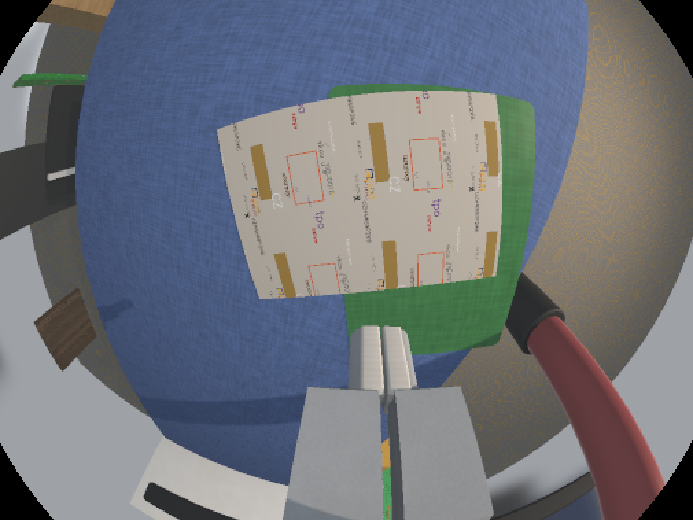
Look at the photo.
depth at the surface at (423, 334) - 301 millimetres.
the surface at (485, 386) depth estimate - 1546 millimetres.
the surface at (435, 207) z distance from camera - 234 millimetres.
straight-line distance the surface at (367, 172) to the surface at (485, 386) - 2031 millimetres.
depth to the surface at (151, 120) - 202 millimetres.
